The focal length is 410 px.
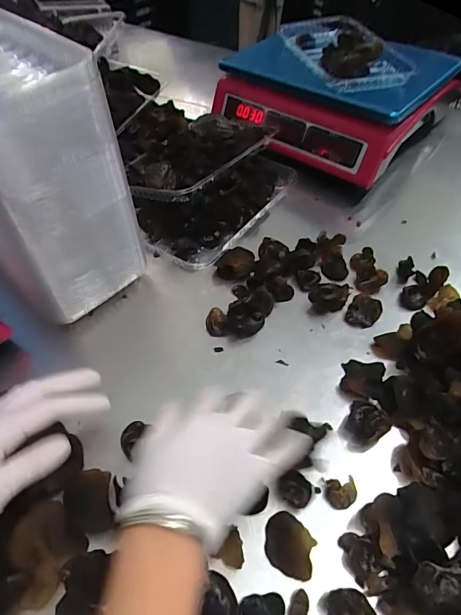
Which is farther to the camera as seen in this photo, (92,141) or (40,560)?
(92,141)

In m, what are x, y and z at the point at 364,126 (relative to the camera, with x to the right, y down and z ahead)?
(0.177, -0.240, 0.540)

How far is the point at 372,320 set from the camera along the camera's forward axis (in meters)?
0.448

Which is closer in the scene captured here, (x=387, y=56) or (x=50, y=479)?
(x=50, y=479)

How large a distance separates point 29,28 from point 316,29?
0.479 meters

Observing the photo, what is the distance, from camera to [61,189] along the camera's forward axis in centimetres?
33.7

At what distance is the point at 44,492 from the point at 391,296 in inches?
15.81

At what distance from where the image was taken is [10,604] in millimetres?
284

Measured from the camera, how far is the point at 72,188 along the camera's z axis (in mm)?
344

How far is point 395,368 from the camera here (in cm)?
41.8

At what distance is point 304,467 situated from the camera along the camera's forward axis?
1.097ft

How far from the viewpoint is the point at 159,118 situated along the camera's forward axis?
0.595m

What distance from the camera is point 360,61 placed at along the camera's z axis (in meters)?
0.578

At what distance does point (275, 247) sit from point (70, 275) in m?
0.241

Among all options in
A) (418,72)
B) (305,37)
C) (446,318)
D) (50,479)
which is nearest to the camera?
(50,479)

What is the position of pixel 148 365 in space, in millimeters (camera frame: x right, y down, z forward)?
(-86, 61, 427)

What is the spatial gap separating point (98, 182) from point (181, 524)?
280mm

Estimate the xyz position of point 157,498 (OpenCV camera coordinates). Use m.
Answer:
(-0.045, 0.118, 0.252)

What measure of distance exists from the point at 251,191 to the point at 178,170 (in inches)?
4.13

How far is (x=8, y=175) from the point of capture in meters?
0.309

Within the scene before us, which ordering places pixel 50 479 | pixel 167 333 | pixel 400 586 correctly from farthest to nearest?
pixel 167 333 > pixel 50 479 > pixel 400 586

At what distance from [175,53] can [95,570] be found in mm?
974
